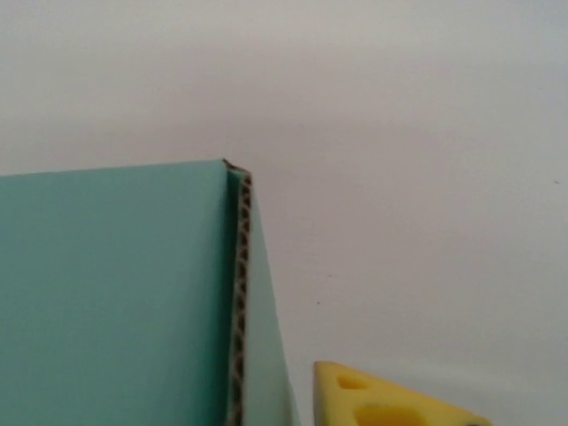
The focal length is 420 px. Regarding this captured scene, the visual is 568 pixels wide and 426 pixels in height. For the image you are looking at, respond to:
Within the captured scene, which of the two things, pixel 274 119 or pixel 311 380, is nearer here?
pixel 311 380

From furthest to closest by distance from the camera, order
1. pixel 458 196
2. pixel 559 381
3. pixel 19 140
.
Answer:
pixel 19 140, pixel 458 196, pixel 559 381

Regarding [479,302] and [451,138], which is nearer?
[479,302]

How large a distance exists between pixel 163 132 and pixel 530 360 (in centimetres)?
26.9

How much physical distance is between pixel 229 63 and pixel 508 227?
233mm

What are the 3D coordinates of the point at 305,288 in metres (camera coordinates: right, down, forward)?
(0.013, 0.044, 0.240)

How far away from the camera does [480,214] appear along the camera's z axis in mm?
251

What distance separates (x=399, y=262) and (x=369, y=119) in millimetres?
107

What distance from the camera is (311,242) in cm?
25.3

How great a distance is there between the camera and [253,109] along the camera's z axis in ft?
1.002

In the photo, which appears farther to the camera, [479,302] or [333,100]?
[333,100]

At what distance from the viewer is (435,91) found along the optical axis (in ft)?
0.978

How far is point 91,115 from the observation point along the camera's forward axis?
318mm

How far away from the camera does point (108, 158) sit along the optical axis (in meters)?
0.297

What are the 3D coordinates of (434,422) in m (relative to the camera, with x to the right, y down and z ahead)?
(0.024, 0.033, 0.065)

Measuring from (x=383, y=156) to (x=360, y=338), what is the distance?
0.394 feet

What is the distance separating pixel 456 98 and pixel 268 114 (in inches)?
5.25

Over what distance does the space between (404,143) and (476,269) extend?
9.5cm

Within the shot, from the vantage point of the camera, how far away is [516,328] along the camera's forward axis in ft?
0.718

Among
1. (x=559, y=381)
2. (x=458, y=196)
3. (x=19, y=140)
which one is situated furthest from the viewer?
(x=19, y=140)

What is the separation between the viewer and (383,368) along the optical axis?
21.6 centimetres

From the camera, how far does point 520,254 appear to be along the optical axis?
0.777ft

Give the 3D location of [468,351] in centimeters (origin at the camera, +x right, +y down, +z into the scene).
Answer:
(9.7, 7.3, 21.6)
